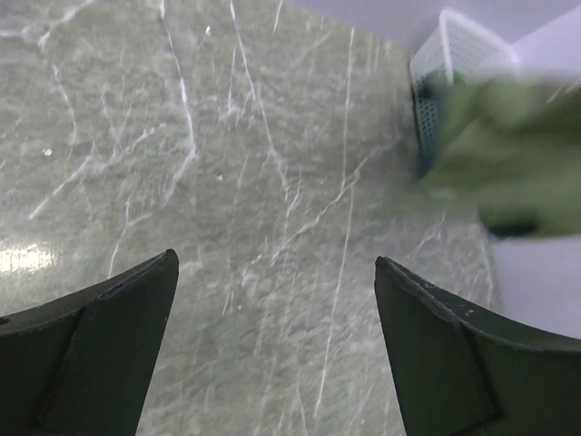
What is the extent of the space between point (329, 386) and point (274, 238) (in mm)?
210

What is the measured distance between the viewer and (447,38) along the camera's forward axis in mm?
587

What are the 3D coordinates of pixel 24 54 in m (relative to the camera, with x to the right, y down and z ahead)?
(-0.260, -0.163, 0.345)

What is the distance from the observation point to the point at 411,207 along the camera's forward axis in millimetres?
625

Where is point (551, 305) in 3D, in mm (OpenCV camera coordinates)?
(510, 166, 683)

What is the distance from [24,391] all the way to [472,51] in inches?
32.73

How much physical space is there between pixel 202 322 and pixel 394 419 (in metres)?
0.331

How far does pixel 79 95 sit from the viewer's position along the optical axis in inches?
14.37

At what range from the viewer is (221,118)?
17.74 inches

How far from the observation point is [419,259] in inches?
24.08

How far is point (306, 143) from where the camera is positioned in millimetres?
520

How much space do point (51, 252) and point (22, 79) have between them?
0.171 metres

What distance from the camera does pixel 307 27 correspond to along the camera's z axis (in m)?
0.564

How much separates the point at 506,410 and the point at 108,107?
422 millimetres

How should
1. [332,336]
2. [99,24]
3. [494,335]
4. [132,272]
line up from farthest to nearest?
[332,336]
[99,24]
[132,272]
[494,335]

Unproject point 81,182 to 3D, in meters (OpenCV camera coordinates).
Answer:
(-0.208, -0.038, 0.352)

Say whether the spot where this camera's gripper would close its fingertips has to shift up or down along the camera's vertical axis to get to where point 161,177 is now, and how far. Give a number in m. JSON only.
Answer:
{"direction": "up", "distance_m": 0.065}

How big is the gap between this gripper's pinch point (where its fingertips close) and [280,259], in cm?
31.4

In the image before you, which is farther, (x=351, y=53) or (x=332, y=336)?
(x=351, y=53)

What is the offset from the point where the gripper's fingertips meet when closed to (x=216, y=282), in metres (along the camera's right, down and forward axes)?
(-0.078, 0.054, 0.261)

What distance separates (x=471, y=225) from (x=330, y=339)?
16.63 inches

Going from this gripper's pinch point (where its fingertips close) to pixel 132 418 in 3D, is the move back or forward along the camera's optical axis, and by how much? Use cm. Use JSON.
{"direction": "back", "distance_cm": 3.9}

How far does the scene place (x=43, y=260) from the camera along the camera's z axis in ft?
1.063

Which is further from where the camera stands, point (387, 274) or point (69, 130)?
point (69, 130)

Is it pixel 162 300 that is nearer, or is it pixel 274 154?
pixel 162 300

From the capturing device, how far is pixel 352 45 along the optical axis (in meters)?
0.615

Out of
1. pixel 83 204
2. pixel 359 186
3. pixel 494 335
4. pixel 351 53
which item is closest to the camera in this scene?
pixel 494 335
